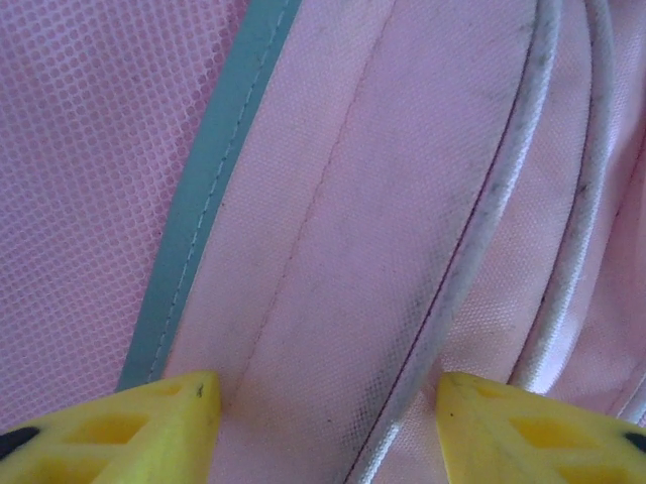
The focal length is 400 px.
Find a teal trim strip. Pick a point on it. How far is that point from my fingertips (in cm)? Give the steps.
Where the fingertips would meet: pixel (327, 365), depth: about 9.5 cm
Teal trim strip: pixel (216, 172), depth: about 8.8 cm
Ahead = object depth - fingertip depth = 8.8 - 9.5 = -0.7 cm
Right of the fingertips: about -2.5 cm
Down from the fingertips: about -4.5 cm
Total distance = sqrt(ahead^2 + right^2 + down^2) = sqrt((-0.7)^2 + (-2.5)^2 + (-4.5)^2) = 5.2 cm
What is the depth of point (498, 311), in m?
0.091
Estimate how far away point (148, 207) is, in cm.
8.9
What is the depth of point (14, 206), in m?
0.085
